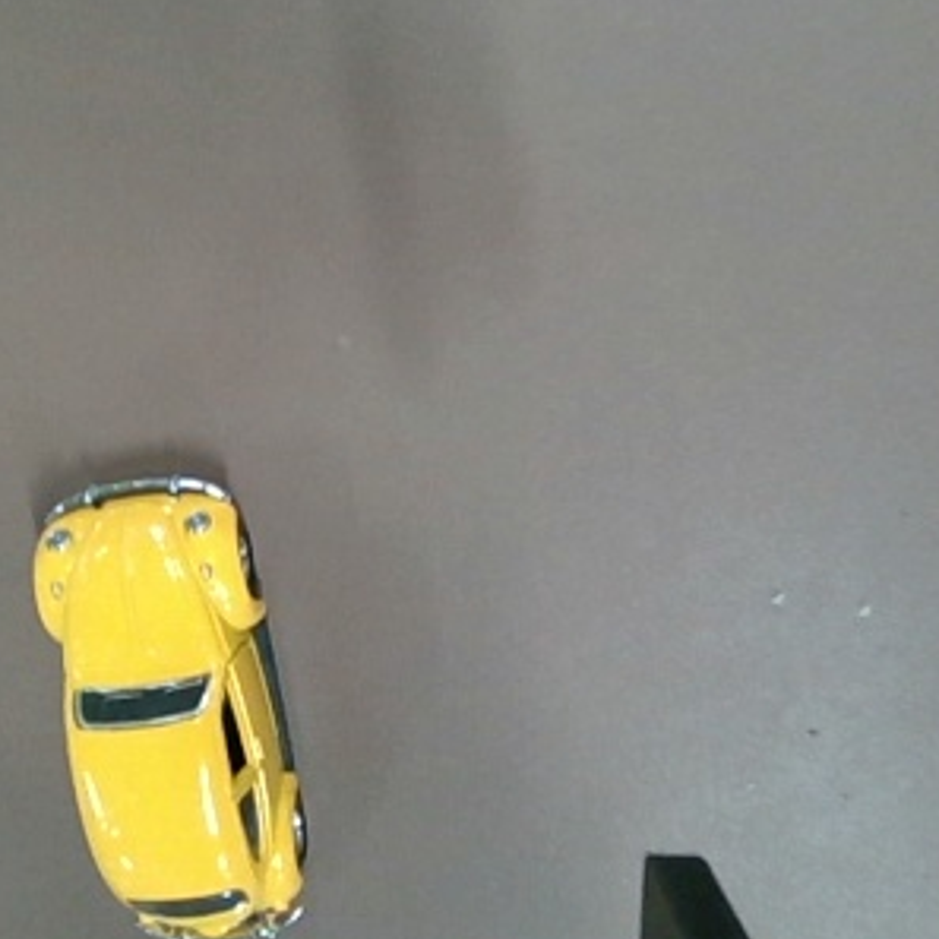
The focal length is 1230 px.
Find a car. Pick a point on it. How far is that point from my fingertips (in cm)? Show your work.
Where the fingertips would meet: pixel (293, 880), depth ≈ 16.4 cm
Car: pixel (147, 580), depth ≈ 25.8 cm
Forward = object depth − fingertip depth = 25.8 − 16.4 = 9.4 cm
Right of the fingertips ≈ -3.7 cm
Down from the fingertips ≈ -2.9 cm
Distance = √(forward² + right² + down²) = √(9.4² + (-3.7)² + (-2.9)²) = 10.5 cm
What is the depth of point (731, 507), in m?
0.268
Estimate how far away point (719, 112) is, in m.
0.248
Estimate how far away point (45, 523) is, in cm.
28.1
